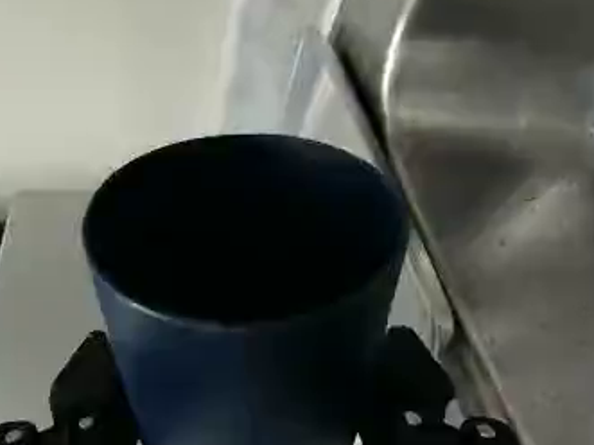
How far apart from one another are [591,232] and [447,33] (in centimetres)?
16.9

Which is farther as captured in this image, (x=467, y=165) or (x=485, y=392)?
(x=467, y=165)

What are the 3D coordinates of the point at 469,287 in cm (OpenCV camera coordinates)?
(10.1, 4.0, 26.9)

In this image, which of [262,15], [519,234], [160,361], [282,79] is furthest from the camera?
[282,79]

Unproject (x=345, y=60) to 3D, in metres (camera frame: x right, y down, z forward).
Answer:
(0.042, -0.146, 0.399)

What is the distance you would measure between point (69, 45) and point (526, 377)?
0.48 meters

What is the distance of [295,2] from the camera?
1.364 feet

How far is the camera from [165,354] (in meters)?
0.08

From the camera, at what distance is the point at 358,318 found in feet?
0.30

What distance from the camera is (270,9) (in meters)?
0.42

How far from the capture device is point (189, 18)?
1.417ft

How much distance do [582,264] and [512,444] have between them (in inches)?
8.67

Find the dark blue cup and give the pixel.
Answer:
[257,397]

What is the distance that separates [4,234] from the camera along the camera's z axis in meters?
0.43

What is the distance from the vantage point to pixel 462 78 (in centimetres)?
34.2

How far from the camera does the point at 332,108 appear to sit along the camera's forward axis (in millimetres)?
380

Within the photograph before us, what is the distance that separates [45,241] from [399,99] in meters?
0.38

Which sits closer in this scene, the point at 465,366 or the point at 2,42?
the point at 465,366
